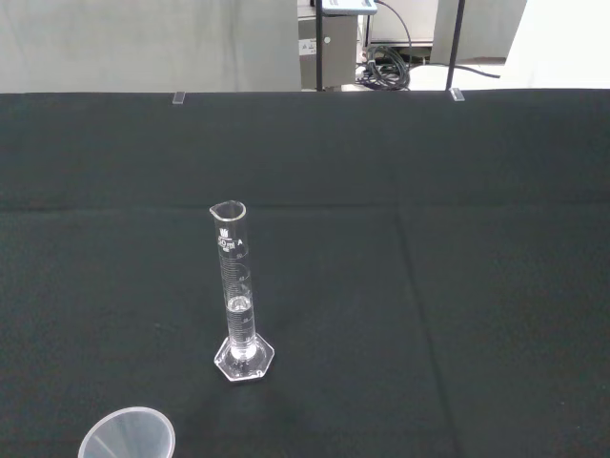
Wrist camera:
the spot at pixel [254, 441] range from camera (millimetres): 538
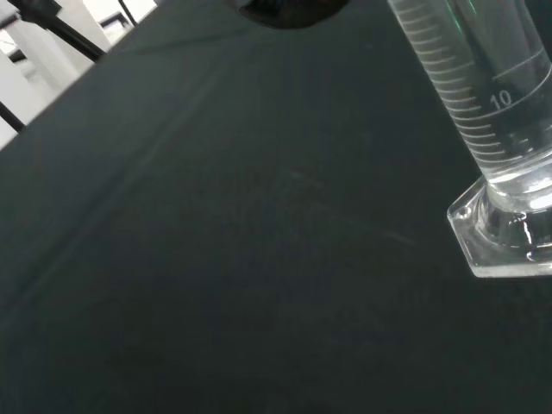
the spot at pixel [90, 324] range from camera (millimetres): 314
